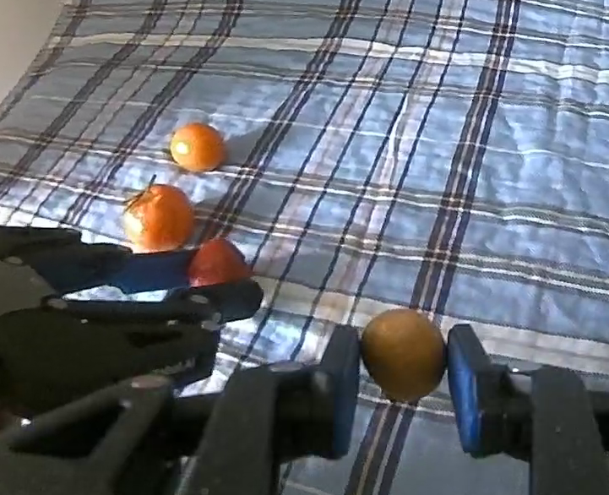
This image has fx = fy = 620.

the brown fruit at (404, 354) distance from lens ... 129mm
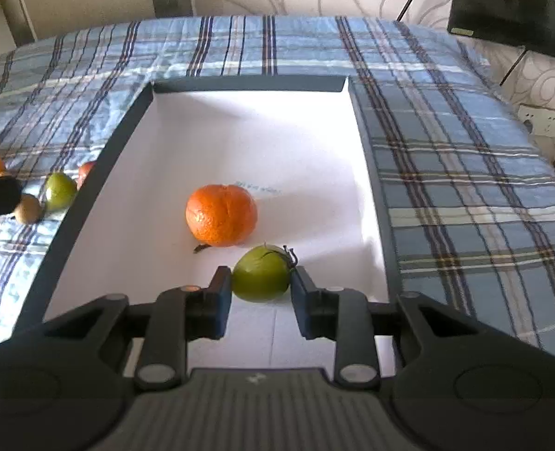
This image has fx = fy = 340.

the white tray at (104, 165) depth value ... 204mm
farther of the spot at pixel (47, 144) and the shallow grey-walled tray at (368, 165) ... The spot at pixel (47, 144)
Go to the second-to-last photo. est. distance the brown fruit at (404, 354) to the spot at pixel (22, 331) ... 128mm
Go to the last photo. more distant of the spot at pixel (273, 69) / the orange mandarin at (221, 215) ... The spot at pixel (273, 69)
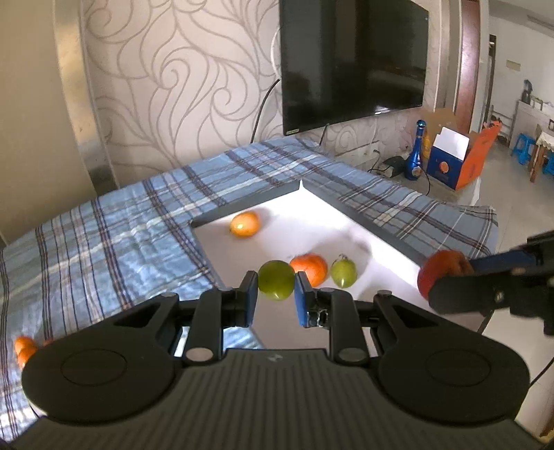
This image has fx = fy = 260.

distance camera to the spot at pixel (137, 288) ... 268mm
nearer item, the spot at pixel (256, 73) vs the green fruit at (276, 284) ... The green fruit at (276, 284)
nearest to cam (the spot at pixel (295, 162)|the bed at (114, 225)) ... The bed at (114, 225)
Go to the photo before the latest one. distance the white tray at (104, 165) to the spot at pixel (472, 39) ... 674mm
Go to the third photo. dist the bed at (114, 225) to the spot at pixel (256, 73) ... 527mm
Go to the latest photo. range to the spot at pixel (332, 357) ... 61mm
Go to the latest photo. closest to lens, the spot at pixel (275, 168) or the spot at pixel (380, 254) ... The spot at pixel (380, 254)
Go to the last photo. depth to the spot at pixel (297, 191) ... 373mm
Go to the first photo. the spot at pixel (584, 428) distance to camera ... 73mm
